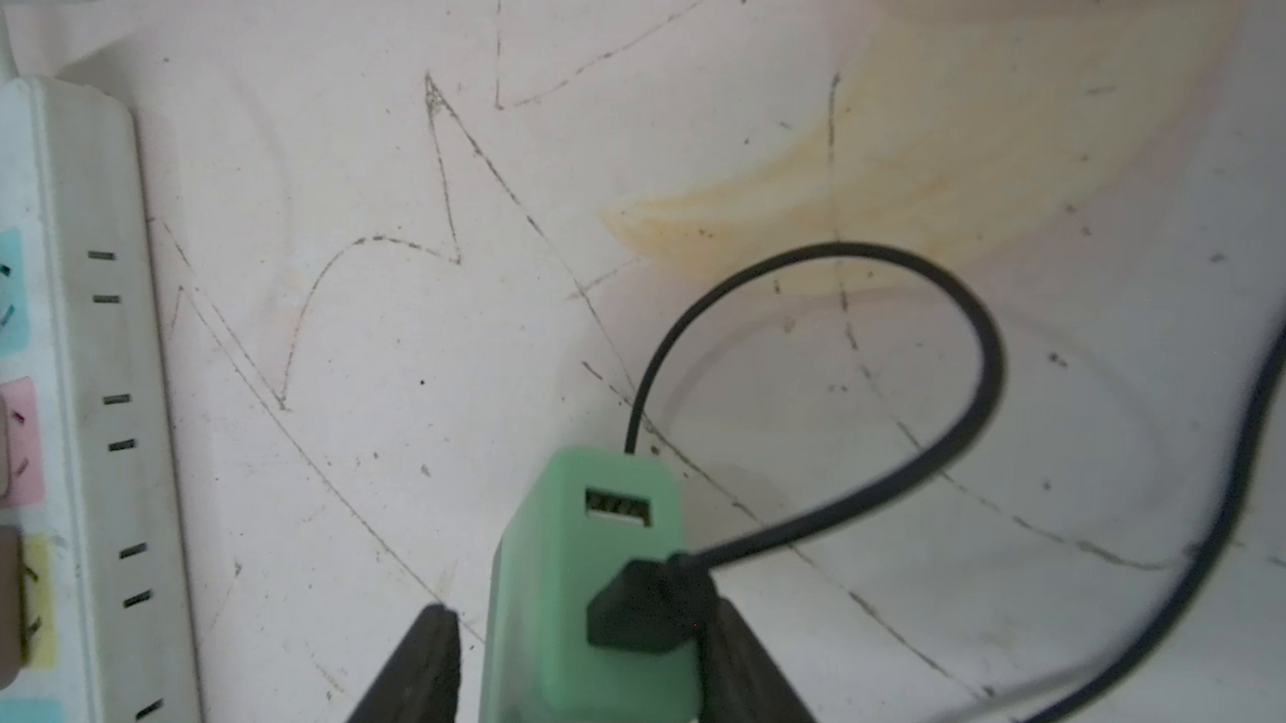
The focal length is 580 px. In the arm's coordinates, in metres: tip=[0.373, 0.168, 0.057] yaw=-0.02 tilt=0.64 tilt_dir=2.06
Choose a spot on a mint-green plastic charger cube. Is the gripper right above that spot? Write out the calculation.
Mint-green plastic charger cube: at (547, 600)
Spot straight below the gripper: (572, 635)
Error right in the picture: about 0.001 m
Error up in the picture: about 0.010 m
Picture right, in the arm's axes = (cos(yaw), sin(yaw)) = (cos(-0.02), sin(-0.02)) = (1.000, -0.020)
Picture up, in the arm's axes = (-sin(yaw), cos(yaw)) = (0.020, 1.000)
Move = error right * picture right + error up * picture up = 0.001 * (1.000, -0.020) + 0.010 * (0.020, 1.000) = (0.001, 0.010) m
New position = tip + move = (0.373, 0.168) + (0.001, 0.010) = (0.374, 0.178) m
Length of the move = sqrt(0.001^2 + 0.010^2) = 0.010 m
Lined up (within 0.02 m)? 0.010 < 0.02, so yes
